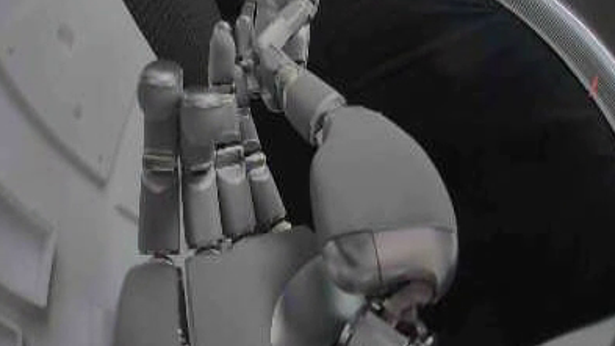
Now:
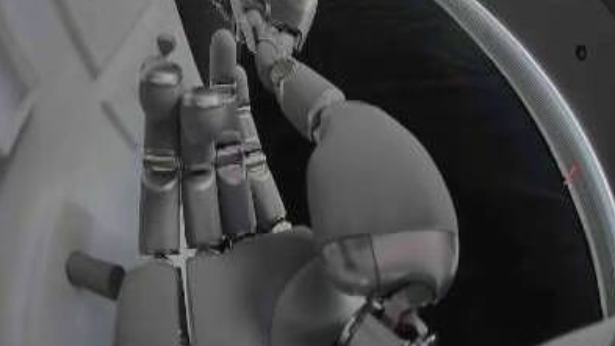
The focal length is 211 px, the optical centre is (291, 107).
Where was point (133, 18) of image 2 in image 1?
[126, 109]
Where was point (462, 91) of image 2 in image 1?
[470, 41]
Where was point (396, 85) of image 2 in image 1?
[403, 58]
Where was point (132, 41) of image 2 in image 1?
[130, 133]
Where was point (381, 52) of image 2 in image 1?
[381, 30]
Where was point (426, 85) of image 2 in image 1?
[433, 47]
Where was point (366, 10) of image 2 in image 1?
out of view
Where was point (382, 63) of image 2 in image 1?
[385, 40]
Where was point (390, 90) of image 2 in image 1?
[398, 65]
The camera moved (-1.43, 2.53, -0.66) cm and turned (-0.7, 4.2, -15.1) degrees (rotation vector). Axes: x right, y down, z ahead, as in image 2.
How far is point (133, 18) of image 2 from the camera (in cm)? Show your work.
In image 1: (126, 109)
Lens distortion: too large to triangulate
Estimated depth ≈ 16.1 cm
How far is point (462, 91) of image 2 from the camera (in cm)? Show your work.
In image 1: (470, 41)
Lens distortion: too large to triangulate
Estimated depth ≈ 88.2 cm
